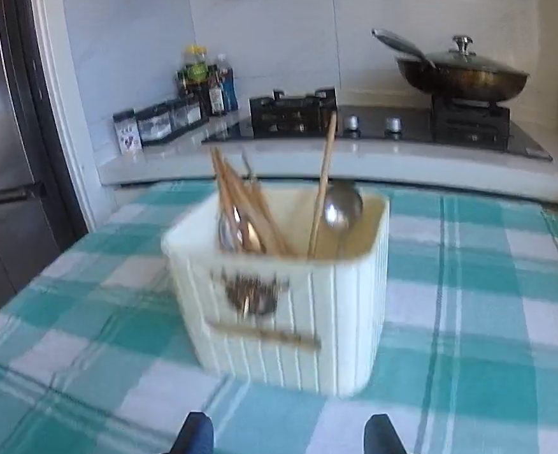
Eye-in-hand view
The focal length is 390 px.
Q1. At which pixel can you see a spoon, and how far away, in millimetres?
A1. (x=341, y=212), 338 millimetres

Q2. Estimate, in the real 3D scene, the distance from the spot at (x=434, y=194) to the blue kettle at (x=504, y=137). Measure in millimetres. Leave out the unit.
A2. Not found.

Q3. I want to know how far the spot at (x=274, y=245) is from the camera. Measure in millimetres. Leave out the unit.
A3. 352

